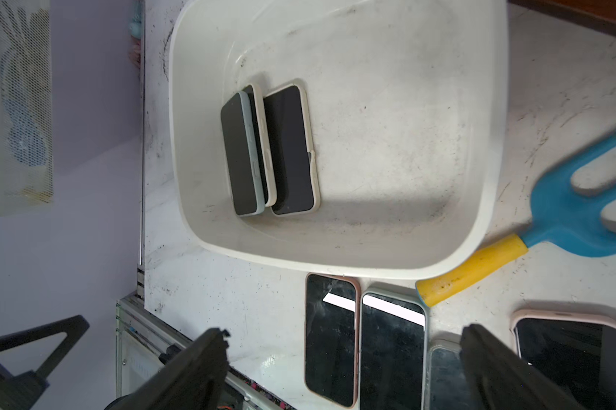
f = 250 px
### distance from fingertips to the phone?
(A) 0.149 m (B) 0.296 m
(B)

